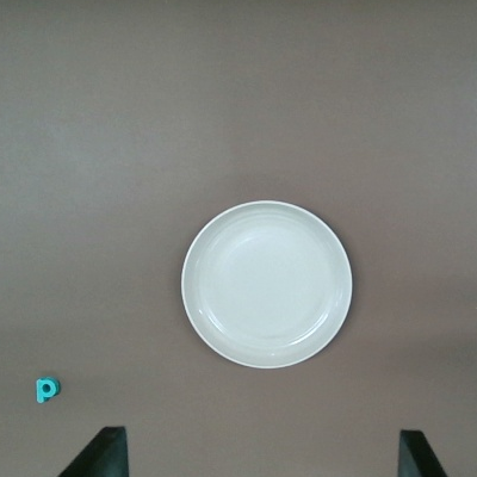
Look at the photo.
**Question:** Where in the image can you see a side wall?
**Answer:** I can't find the side wall in this picture.

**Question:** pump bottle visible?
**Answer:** no

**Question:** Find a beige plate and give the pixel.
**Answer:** (268, 230)

